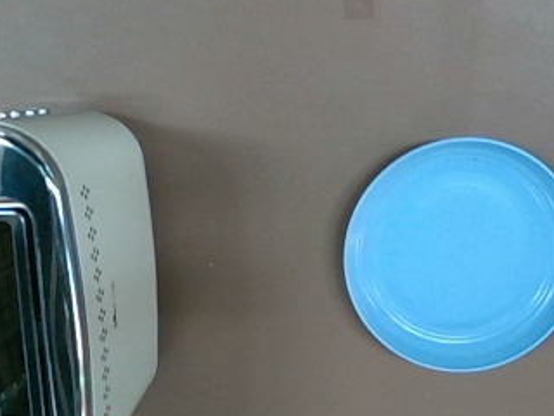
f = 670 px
Q1. Can I get the width of the blue plate?
(A) 4.1 inches
(B) 7.8 inches
(C) 14.9 inches
(D) 2.1 inches
A1. (B)

Q2. The blue plate is how far from the camera?
(A) 12.4 inches
(B) 6.8 inches
(C) 22.4 inches
(D) 3.8 inches
A2. (C)

